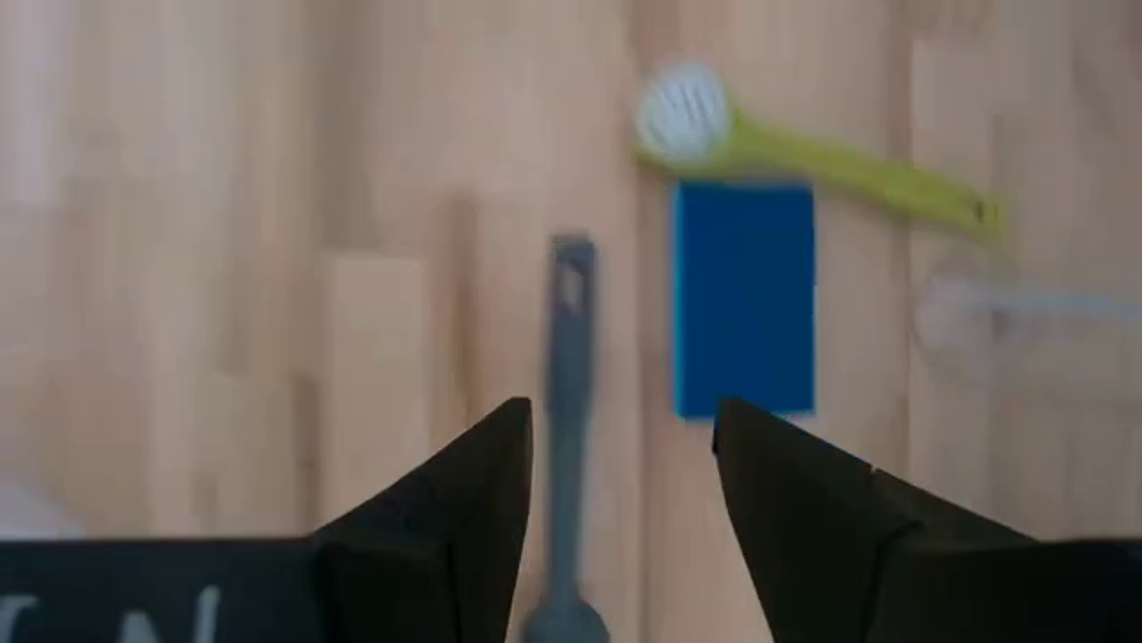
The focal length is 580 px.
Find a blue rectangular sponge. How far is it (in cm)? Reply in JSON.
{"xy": [743, 224], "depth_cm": 25.4}
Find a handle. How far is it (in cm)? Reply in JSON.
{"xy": [573, 268], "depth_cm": 25.7}
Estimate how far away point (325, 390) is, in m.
0.243
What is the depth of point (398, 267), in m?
0.247
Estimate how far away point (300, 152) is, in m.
0.239
